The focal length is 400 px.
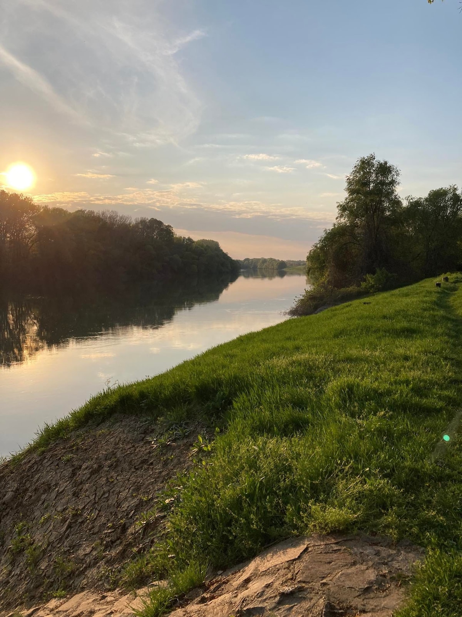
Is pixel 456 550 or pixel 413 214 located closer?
pixel 456 550

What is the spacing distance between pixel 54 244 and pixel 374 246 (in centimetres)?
4487

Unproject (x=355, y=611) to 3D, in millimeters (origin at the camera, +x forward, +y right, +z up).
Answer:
(2391, 745, -1804)

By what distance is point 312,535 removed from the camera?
316 cm

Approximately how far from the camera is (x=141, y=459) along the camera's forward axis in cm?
555

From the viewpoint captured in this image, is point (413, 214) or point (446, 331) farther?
point (413, 214)

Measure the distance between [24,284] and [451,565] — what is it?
61.0 meters

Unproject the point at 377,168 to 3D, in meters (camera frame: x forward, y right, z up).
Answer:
(37.94, 13.83, 13.21)

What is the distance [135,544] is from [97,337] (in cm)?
1958

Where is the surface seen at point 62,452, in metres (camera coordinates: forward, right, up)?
(6.64, -2.80, -2.39)

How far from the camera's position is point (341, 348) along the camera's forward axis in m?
8.93

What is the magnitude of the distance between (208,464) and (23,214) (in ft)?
196

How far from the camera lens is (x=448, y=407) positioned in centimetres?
532

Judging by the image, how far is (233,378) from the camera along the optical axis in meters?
7.10

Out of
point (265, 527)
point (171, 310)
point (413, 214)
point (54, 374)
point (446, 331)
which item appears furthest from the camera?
point (413, 214)

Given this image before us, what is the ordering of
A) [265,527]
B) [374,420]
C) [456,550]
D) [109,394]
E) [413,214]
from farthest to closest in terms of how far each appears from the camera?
[413,214]
[109,394]
[374,420]
[265,527]
[456,550]

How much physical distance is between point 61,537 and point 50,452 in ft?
7.40

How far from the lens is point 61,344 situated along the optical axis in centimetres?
2097

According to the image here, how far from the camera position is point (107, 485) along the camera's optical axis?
5.32 meters

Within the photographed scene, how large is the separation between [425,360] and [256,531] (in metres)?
5.28

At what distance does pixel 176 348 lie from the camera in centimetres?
1958

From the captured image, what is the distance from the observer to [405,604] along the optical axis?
7.86 feet

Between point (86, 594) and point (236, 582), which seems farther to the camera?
point (86, 594)
